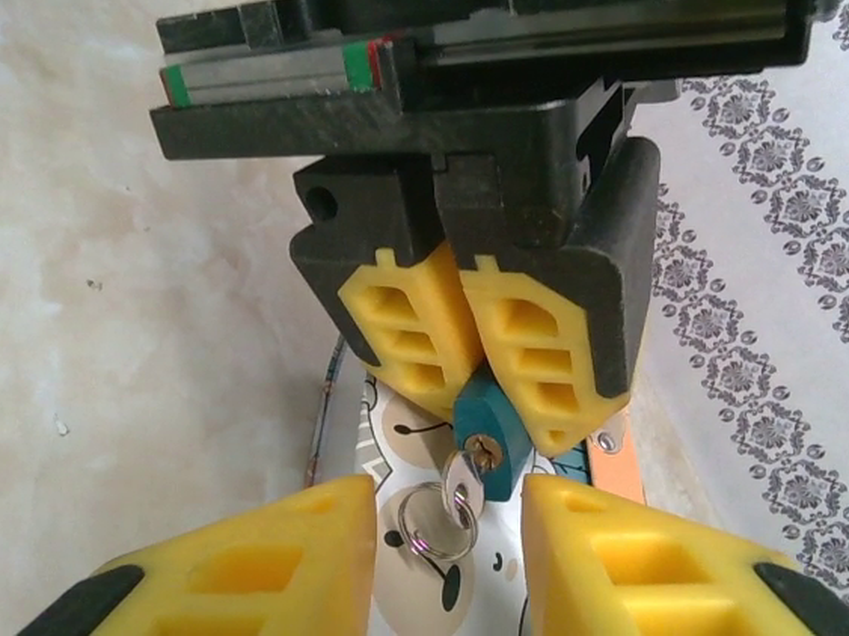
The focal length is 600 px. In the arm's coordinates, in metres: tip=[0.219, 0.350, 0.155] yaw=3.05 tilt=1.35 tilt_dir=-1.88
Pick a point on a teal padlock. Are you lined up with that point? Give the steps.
Teal padlock: at (493, 421)
Where the gripper would land if it went straight down: below the picture
Offset right in the picture ≈ 0.013 m
Offset up in the picture ≈ 0.021 m
Picture right, in the arm's axes = (cos(yaw), sin(yaw)) = (cos(3.05), sin(3.05)) = (-0.996, 0.091)
Picture up, in the arm's axes = (-sin(yaw), cos(yaw)) = (-0.091, -0.996)
Move = offset right · picture right + offset up · picture up = 0.013 · (-0.996, 0.091) + 0.021 · (-0.091, -0.996) = (-0.015, -0.020) m
Goal = tip + move = (0.219, 0.350) + (-0.015, -0.020) = (0.204, 0.330) m
Length of the move = √((-0.015)² + (-0.020)²) = 0.025 m
Lined up (within 0.02 m)? 0.025 ≥ 0.02, so no
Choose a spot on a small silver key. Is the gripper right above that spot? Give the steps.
Small silver key: at (466, 483)
Where the gripper would land if it went straight down: below the picture
Offset right in the picture ≈ 0.020 m
Offset up in the picture ≈ 0.016 m
Picture right, in the arm's axes = (cos(yaw), sin(yaw)) = (cos(3.05), sin(3.05)) = (-0.996, 0.091)
Picture up, in the arm's axes = (-sin(yaw), cos(yaw)) = (-0.091, -0.996)
Move = offset right · picture right + offset up · picture up = 0.020 · (-0.996, 0.091) + 0.016 · (-0.091, -0.996) = (-0.021, -0.014) m
Goal = tip + move = (0.219, 0.350) + (-0.021, -0.014) = (0.198, 0.336) m
Length of the move = √((-0.021)² + (-0.014)²) = 0.025 m
Lined up (within 0.02 m)? 0.025 ≥ 0.02, so no
